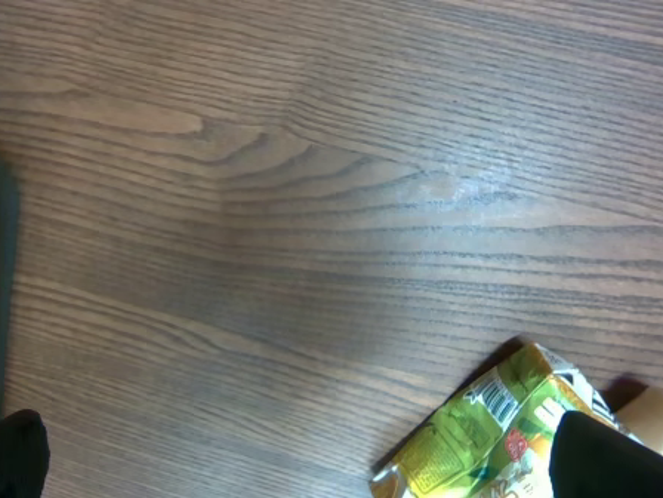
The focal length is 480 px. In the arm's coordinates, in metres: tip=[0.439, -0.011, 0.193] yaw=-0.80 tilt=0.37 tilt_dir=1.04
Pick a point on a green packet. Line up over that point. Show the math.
Green packet: at (463, 482)
Spot straight below the gripper: (321, 290)
Offset right in the image ≈ 0.079 m
Offset up in the image ≈ -0.096 m
Image right, in the arm's axes = (cos(yaw), sin(yaw)) = (cos(-0.80), sin(-0.80)) = (0.697, -0.717)
Image up, in the arm's axes = (-sin(yaw), cos(yaw)) = (0.717, 0.697)
Move = offset right × image right + offset up × image up = 0.079 × (0.697, -0.717) + (-0.096) × (0.717, 0.697) = (-0.014, -0.124) m
Target = tip + move = (0.439, -0.011) + (-0.014, -0.124) = (0.425, -0.135) m
Length of the move = √((-0.014)² + (-0.124)²) = 0.125 m
Lined up to begin with (within 0.02 m)? 0.125 ≥ 0.02, so no
